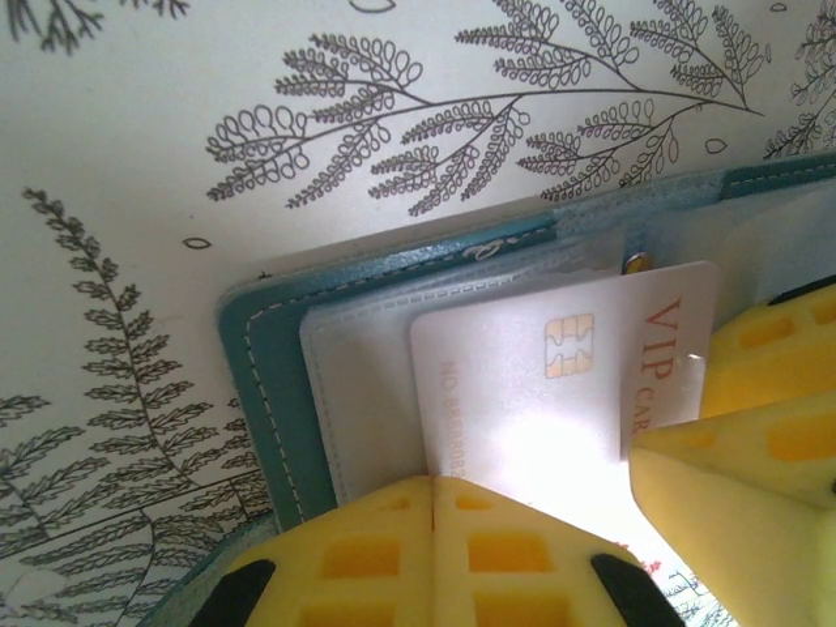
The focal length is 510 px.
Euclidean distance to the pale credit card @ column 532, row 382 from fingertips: 1.1 inches.
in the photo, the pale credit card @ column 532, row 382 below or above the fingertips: Above.
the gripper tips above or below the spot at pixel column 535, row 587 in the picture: Above.
